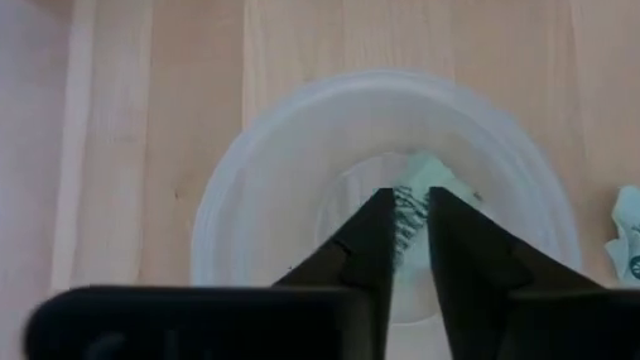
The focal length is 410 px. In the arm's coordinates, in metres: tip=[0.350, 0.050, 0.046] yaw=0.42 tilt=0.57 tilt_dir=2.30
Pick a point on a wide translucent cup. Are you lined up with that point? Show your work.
Wide translucent cup: at (335, 139)
Going straight down, the gripper lands at: (428, 210)
Offset right in the picture ≈ -0.028 m
Offset up in the picture ≈ 0.023 m
Picture right, in the arm's axes = (cos(yaw), sin(yaw)) = (cos(0.42), sin(0.42)) = (0.913, 0.408)
Picture up, in the arm's axes = (-sin(yaw), cos(yaw)) = (-0.408, 0.913)
Move = offset right × picture right + offset up × picture up = -0.028 × (0.913, 0.408) + 0.023 × (-0.408, 0.913) = (-0.035, 0.010) m
Goal = tip + move = (0.350, 0.050) + (-0.035, 0.010) = (0.315, 0.060) m
Length of the move = √((-0.035)² + 0.010²) = 0.036 m
Lined up (within 0.02 m)? 0.036 ≥ 0.02, so no
